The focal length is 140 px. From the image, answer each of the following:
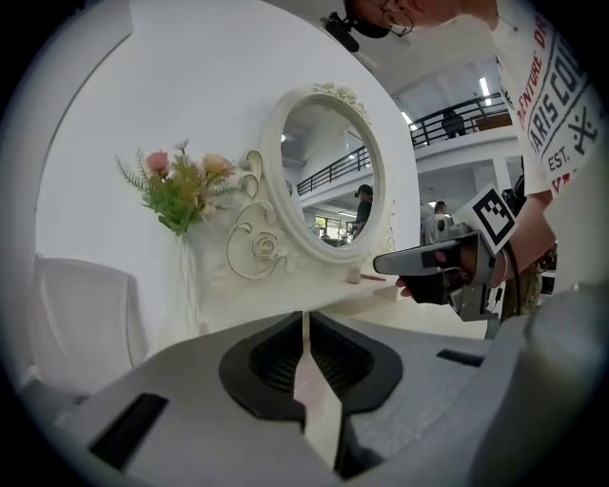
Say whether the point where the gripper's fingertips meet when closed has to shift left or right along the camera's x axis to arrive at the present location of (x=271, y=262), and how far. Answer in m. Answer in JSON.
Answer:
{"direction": "left", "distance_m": 0.090}

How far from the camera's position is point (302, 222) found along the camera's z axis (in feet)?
1.19

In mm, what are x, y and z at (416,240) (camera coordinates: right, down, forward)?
(740, -21, 825)

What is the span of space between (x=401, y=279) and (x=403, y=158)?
0.93 meters

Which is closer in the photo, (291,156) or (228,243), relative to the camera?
(228,243)

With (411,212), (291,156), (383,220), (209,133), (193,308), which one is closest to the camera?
(193,308)

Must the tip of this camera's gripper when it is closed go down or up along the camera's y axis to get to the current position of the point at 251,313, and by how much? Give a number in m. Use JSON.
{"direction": "down", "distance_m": 0.105}

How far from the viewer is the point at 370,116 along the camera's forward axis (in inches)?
20.06

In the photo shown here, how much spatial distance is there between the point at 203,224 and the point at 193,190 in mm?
103

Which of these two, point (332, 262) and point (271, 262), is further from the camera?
point (332, 262)

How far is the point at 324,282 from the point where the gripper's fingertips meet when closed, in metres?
0.32

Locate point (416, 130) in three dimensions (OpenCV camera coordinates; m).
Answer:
(2.545, -2.599, 2.305)

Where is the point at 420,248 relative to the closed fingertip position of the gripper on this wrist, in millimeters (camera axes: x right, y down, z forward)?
(128, -47, 35)

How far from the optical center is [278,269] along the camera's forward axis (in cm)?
35.1

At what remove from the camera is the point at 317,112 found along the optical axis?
0.42 m

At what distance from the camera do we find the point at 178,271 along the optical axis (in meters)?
0.19

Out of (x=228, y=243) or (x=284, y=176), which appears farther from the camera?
(x=284, y=176)

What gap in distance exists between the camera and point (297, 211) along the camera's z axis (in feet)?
1.18

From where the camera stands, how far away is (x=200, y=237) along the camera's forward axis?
0.861ft

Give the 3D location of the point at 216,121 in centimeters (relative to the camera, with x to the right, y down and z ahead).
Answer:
(-22.3, -30.5, 25.9)

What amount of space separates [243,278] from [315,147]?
17.94 inches

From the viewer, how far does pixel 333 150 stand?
1.562 ft

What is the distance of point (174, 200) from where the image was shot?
164mm

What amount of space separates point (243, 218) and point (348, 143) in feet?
1.74

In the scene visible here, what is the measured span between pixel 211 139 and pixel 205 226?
0.21 metres

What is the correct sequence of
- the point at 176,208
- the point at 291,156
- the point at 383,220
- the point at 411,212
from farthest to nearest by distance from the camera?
the point at 411,212 → the point at 383,220 → the point at 291,156 → the point at 176,208

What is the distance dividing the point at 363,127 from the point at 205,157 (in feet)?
2.11
